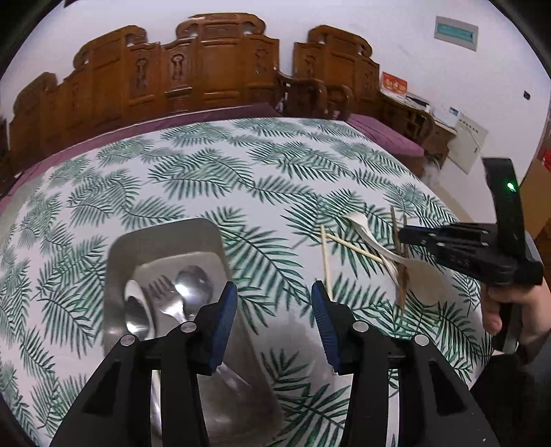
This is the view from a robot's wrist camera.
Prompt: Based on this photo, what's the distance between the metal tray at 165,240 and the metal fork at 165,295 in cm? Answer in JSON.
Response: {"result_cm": 6.1}

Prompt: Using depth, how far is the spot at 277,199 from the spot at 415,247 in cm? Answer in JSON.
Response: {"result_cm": 23.7}

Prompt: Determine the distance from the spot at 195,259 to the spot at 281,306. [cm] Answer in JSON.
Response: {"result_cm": 11.2}

